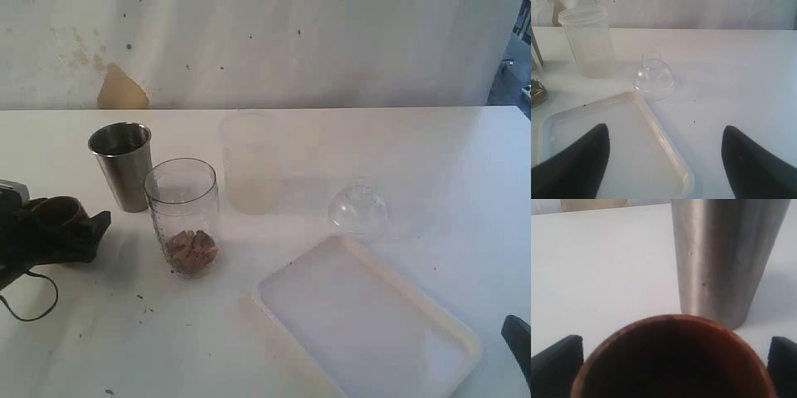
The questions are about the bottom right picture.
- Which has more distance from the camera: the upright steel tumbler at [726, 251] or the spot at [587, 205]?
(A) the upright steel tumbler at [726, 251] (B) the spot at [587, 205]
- B
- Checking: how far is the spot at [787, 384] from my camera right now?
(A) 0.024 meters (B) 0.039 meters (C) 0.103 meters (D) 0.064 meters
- C
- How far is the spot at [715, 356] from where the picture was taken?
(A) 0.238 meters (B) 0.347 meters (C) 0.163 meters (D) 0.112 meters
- D
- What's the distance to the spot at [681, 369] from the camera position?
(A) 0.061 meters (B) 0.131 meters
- B
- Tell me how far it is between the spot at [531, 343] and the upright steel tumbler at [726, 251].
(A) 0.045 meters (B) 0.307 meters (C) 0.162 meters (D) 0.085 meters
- C
